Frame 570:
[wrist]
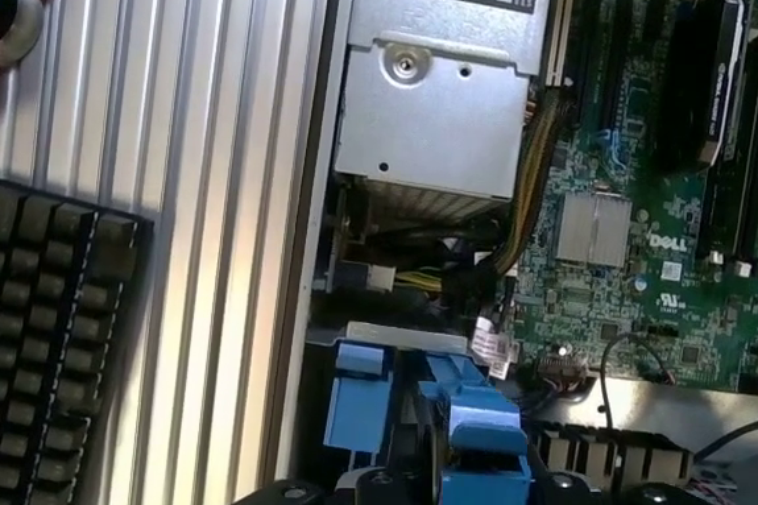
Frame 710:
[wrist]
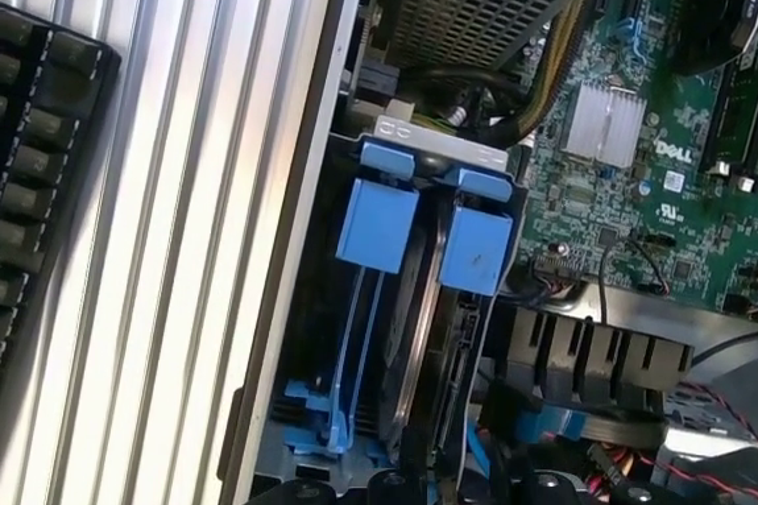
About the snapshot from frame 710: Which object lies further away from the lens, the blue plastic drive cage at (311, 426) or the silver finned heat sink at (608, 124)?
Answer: the silver finned heat sink
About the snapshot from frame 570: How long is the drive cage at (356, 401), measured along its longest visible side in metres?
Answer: 0.040 meters
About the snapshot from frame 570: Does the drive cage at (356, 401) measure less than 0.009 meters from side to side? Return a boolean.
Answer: false
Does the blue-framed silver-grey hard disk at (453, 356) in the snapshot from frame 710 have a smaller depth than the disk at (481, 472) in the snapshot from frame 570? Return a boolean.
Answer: false
